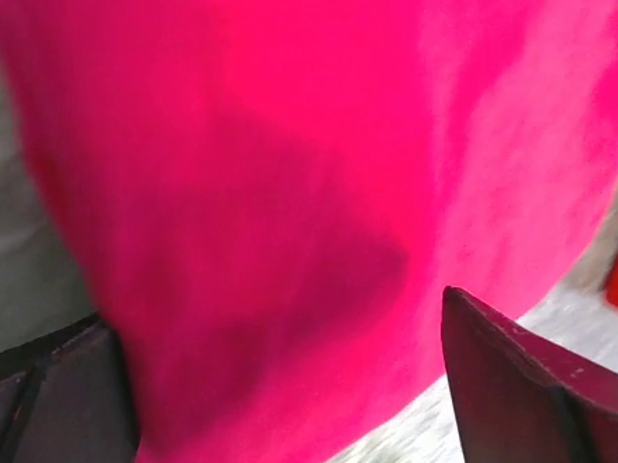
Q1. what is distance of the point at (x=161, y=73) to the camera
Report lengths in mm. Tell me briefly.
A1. Somewhere near 103mm.

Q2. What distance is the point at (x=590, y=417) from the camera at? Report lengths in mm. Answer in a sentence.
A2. I'd estimate 65mm.

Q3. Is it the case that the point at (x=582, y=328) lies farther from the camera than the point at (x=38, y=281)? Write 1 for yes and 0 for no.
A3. 1

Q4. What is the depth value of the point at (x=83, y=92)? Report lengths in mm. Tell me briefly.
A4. Roughly 98mm.

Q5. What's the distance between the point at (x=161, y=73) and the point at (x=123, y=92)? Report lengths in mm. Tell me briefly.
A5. Around 8mm, point to point.

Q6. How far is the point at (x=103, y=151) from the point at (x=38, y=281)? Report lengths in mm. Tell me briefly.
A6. Estimated: 43mm.

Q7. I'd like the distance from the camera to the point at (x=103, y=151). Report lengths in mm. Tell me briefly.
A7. 103mm, roughly.

